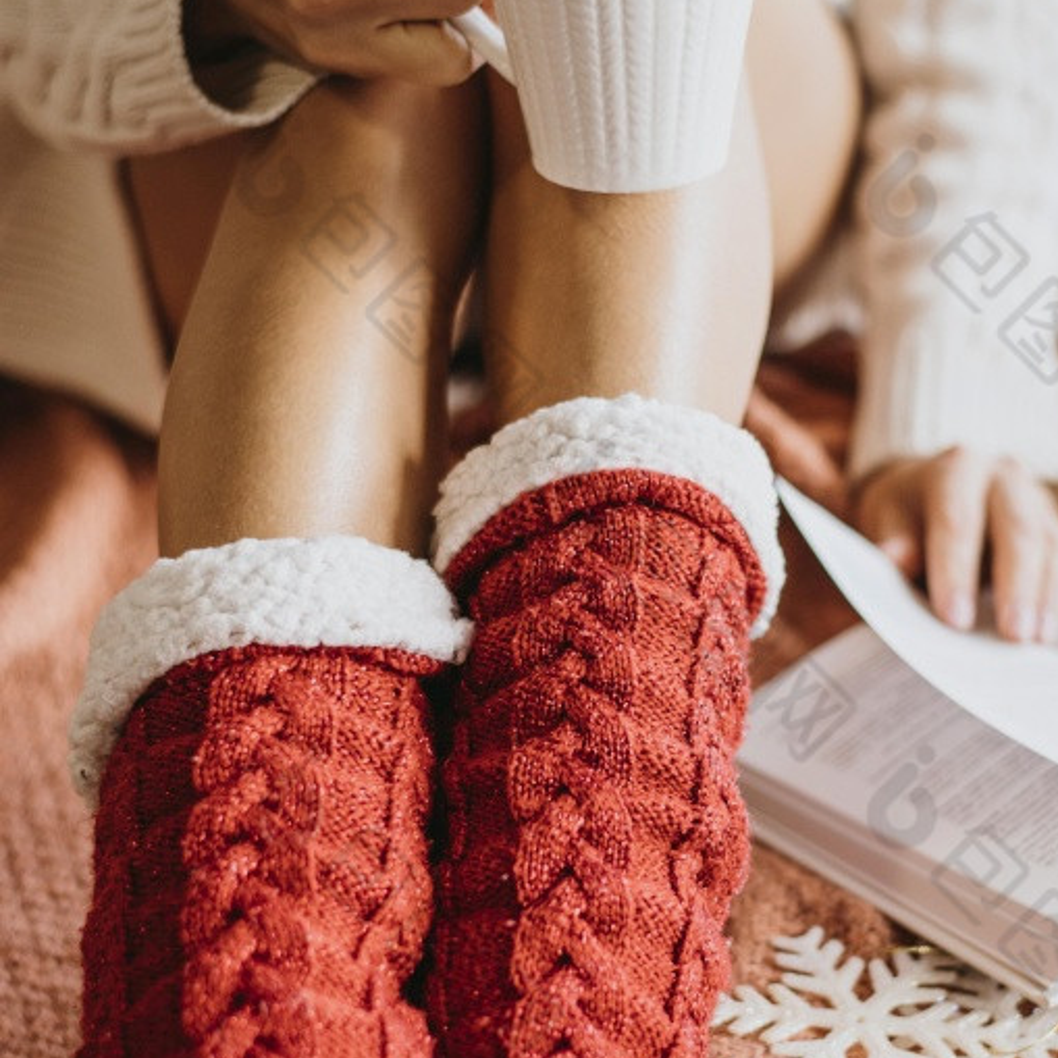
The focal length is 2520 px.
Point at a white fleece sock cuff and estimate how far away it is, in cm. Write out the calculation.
Pixel: (252, 616)
Edges: (90, 670), (431, 570)
Apparent size = sqrt((431 - 90)^2 + (670 - 570)^2) = 355 px
True size: about 11.0 cm
Depth = focal length * true size / apparent size = 2520 * 11.0 / 355 = 78.1 cm
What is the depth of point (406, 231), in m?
0.885
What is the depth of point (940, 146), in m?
1.149
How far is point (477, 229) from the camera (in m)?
0.921
